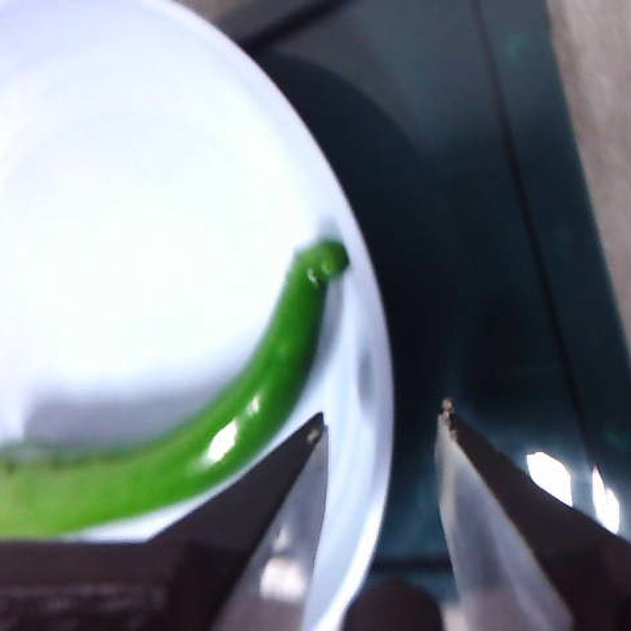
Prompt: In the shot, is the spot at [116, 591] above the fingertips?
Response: no

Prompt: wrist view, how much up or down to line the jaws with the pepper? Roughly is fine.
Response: down by 36 mm

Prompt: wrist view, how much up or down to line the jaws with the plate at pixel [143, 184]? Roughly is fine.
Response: up by 44 mm

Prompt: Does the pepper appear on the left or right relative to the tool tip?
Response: left

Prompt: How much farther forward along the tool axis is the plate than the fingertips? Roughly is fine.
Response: about 73 mm

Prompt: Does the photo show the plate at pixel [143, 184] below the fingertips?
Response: no

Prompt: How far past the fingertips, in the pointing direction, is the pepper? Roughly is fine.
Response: about 36 mm

